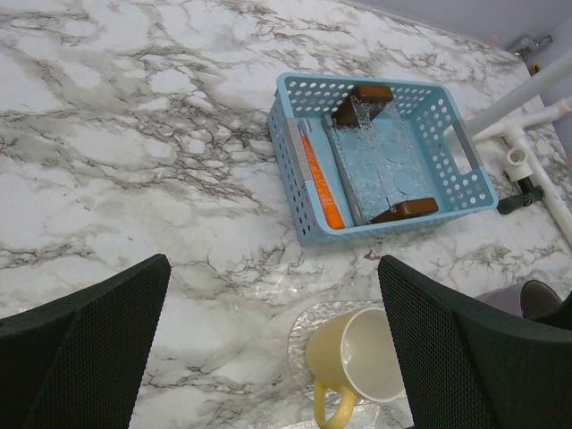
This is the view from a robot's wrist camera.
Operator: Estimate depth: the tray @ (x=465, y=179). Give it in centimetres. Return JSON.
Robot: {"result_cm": 52.3}
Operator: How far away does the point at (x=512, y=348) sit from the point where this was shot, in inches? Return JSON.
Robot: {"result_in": 2.4}
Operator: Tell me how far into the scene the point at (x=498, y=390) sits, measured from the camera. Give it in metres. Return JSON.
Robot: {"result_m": 0.066}
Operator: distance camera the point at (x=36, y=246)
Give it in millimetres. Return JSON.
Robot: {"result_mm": 335}
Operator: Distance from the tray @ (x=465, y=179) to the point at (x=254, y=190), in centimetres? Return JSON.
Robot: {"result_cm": 31.9}
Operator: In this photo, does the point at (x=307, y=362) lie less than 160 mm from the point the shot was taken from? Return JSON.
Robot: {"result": false}
